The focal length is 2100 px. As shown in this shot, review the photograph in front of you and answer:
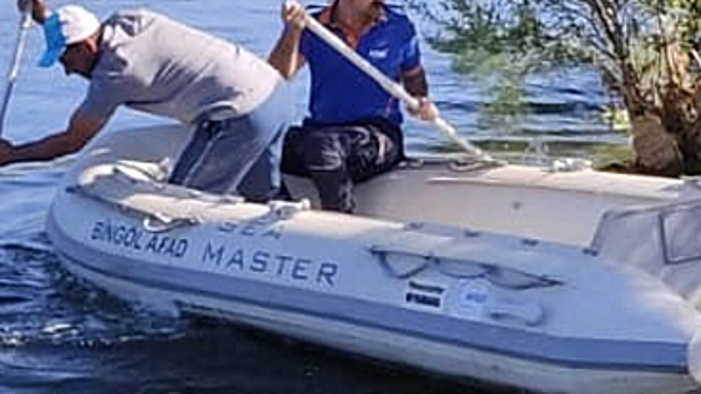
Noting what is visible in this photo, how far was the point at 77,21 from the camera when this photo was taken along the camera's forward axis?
29.0 ft

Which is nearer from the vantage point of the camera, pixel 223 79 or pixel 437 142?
pixel 223 79

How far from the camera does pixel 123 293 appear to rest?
9340mm

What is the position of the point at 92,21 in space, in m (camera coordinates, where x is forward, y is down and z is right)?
(8.94, -0.75, -1.10)

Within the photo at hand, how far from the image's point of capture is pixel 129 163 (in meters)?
9.82

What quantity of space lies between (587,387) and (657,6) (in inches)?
136

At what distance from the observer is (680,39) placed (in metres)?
11.1

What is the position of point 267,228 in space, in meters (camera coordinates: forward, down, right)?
(8.60, 0.13, -0.34)

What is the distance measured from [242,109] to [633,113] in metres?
3.15

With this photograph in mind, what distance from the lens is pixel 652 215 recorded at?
801 centimetres

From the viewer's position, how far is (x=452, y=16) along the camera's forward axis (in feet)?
36.5

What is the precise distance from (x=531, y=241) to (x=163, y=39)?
211 centimetres

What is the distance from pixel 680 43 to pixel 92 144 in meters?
3.28

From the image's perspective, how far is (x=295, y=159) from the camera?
961 cm

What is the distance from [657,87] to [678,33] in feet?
2.23

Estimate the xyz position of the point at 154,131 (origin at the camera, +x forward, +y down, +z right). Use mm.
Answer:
(10136, -319, -946)

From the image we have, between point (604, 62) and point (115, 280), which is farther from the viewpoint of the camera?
point (604, 62)

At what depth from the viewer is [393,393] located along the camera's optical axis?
8.35 m

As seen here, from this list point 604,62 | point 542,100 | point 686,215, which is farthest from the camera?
point 542,100

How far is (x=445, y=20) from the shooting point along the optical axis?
11.0 meters

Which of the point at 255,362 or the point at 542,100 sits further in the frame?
the point at 542,100

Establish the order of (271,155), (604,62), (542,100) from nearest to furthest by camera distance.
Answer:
1. (271,155)
2. (604,62)
3. (542,100)

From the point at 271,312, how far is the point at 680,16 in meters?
3.18
